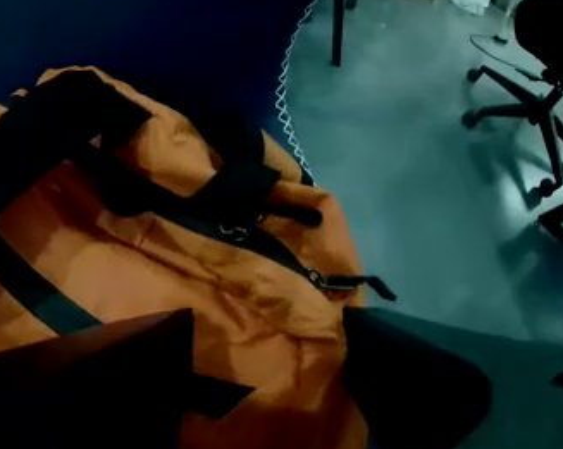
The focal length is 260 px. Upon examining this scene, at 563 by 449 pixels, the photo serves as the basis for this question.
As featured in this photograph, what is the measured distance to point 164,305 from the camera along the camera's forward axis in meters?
0.103

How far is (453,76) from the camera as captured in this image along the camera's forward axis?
981mm

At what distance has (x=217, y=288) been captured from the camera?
10.6 cm

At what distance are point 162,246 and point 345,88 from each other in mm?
937

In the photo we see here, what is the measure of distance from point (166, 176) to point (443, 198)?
0.818m

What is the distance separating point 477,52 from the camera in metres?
1.138

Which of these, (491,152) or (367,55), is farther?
(367,55)

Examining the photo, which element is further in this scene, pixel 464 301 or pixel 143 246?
pixel 464 301

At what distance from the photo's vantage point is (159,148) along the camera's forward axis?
0.098 metres

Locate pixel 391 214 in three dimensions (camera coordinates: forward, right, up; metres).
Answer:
(0.680, 0.297, 0.023)

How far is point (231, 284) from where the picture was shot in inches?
4.12

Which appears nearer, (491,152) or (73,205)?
(73,205)

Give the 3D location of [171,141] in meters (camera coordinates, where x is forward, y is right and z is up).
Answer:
(0.100, -0.047, 0.034)

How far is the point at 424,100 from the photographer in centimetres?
88.1

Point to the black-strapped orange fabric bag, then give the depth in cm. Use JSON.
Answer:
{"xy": [147, 245], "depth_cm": 10.5}

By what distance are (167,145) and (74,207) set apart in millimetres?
56

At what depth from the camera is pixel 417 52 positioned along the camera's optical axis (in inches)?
40.32

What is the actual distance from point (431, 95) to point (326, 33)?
54.4 cm
